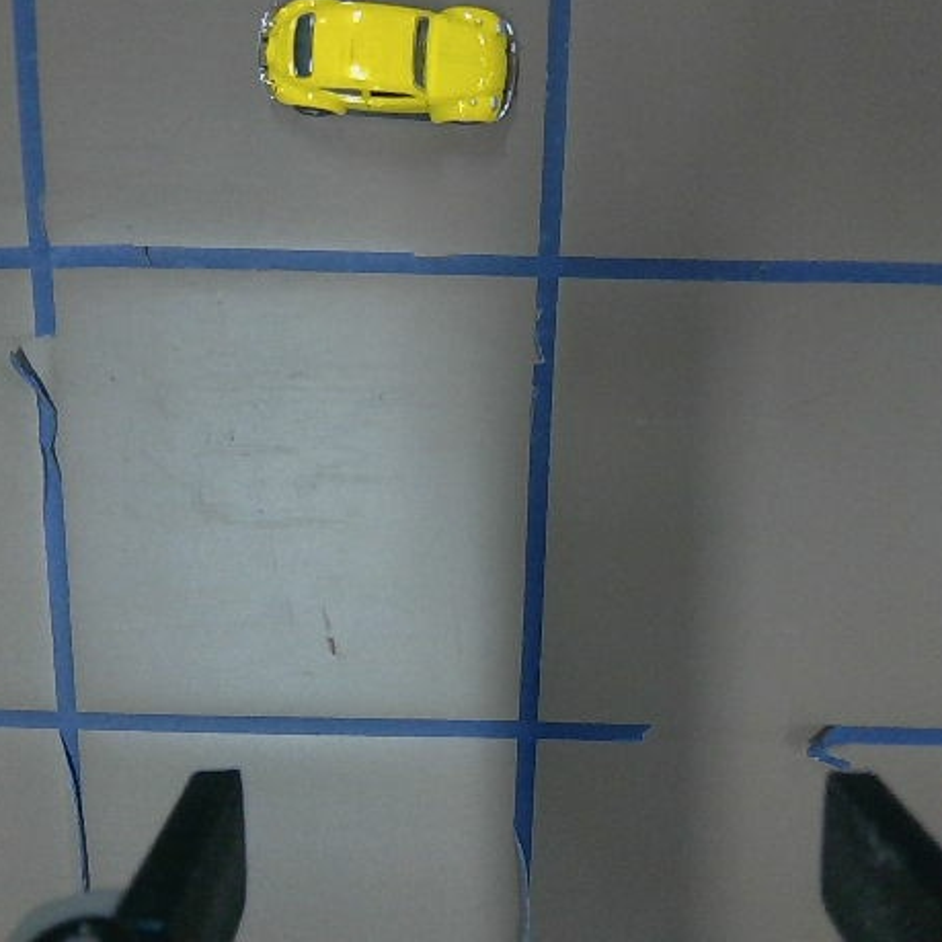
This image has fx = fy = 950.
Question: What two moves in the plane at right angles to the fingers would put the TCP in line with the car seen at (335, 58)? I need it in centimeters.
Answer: 6.5 left, then 19.7 up

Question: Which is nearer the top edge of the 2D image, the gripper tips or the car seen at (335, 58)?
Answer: the car seen at (335, 58)

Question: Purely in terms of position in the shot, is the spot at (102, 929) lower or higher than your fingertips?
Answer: lower

